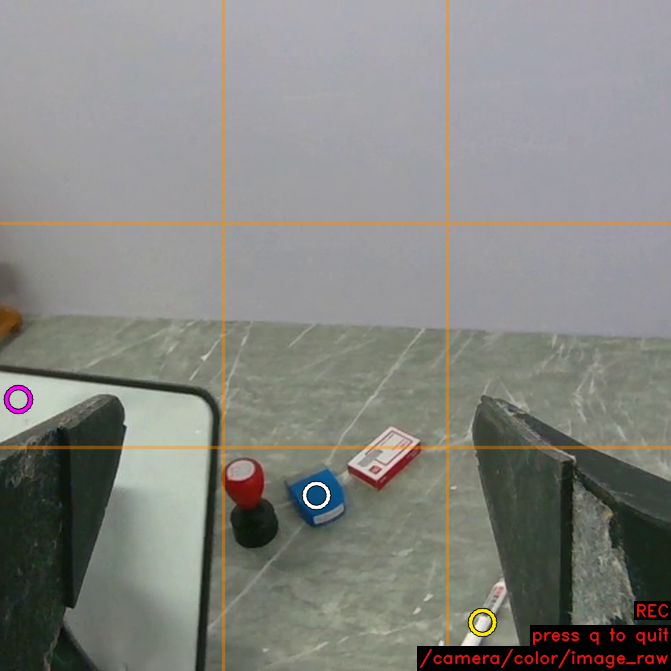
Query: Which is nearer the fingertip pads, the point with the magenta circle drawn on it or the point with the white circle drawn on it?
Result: The point with the magenta circle drawn on it.
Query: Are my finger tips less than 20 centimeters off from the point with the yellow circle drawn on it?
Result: No.
